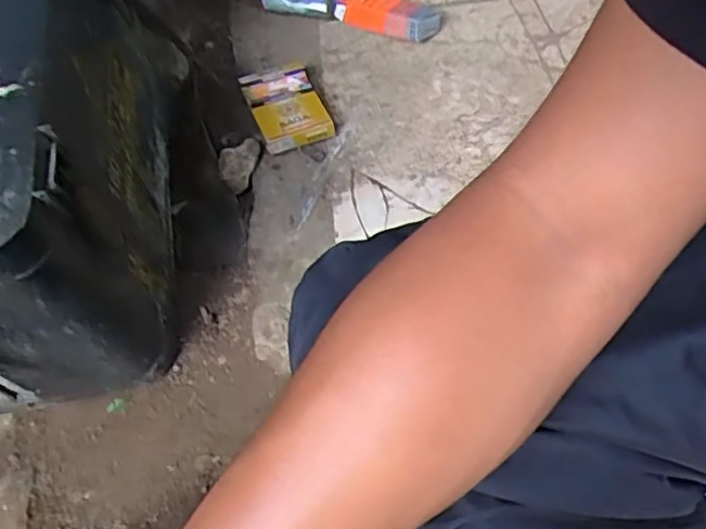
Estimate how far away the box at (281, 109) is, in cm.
64.5
